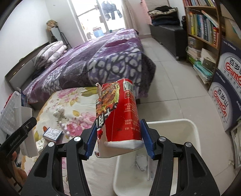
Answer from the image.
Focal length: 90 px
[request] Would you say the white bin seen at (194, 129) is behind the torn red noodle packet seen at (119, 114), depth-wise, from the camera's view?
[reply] yes
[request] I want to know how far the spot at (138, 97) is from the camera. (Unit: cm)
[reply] 47.1 cm
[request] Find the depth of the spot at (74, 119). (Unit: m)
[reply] 0.335 m
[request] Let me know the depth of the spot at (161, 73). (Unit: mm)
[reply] 813 mm
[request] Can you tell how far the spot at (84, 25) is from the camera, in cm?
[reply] 185.4 cm
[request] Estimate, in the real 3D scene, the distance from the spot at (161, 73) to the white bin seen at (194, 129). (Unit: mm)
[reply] 726 mm
